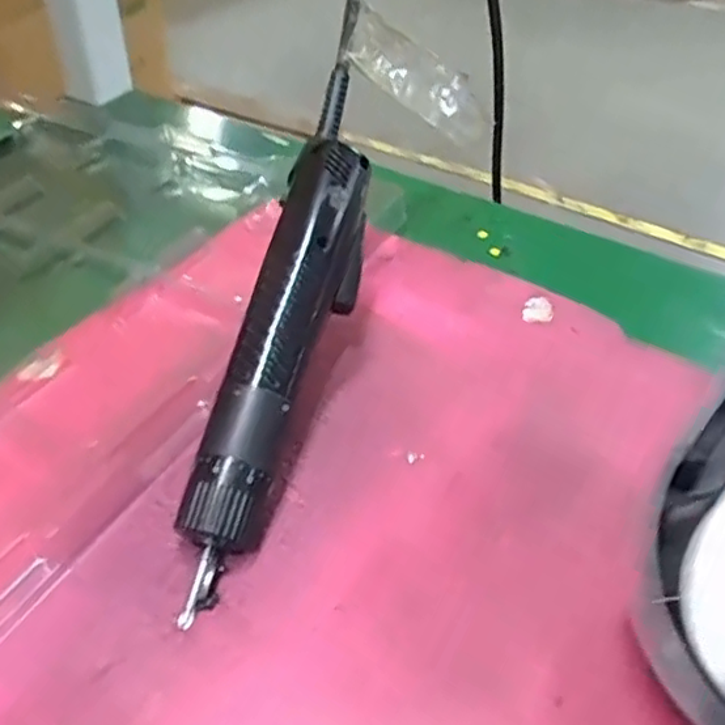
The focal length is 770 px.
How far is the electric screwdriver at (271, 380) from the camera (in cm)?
34.3
